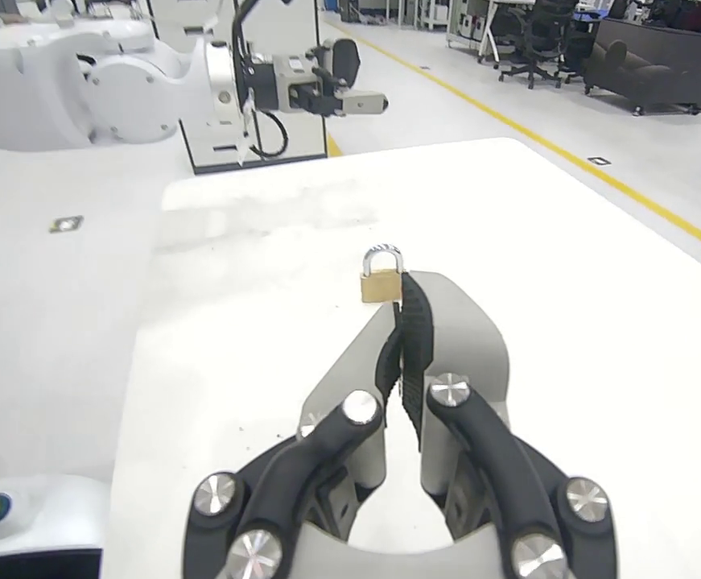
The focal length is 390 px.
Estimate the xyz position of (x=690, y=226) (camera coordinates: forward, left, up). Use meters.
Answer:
(1.801, -1.780, 0.333)

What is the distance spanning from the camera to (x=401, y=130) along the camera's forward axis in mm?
2840

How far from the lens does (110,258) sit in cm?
171.9

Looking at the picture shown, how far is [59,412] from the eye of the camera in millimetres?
1135

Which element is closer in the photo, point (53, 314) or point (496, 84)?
point (53, 314)

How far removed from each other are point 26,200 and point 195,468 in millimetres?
2654

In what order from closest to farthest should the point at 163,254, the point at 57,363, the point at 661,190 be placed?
the point at 163,254
the point at 57,363
the point at 661,190

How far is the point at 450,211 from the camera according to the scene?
0.52 m

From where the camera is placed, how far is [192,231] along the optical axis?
521 mm

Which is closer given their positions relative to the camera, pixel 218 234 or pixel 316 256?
pixel 316 256

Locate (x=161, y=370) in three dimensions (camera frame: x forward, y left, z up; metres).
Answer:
(0.340, 0.161, -0.071)

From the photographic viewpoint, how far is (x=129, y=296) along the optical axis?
1531mm

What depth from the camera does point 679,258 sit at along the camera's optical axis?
405mm

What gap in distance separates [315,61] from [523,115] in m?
3.48

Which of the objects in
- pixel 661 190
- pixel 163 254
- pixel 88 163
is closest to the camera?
pixel 163 254

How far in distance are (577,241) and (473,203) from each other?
147 mm

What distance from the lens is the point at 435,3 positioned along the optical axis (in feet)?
18.22

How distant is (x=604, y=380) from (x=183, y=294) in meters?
0.41

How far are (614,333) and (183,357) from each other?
1.286 feet

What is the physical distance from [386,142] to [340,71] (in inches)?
92.50

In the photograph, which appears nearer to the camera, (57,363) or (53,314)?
(57,363)

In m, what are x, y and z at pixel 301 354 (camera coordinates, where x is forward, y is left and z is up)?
(0.339, 0.040, -0.057)

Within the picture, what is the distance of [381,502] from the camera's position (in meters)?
0.24
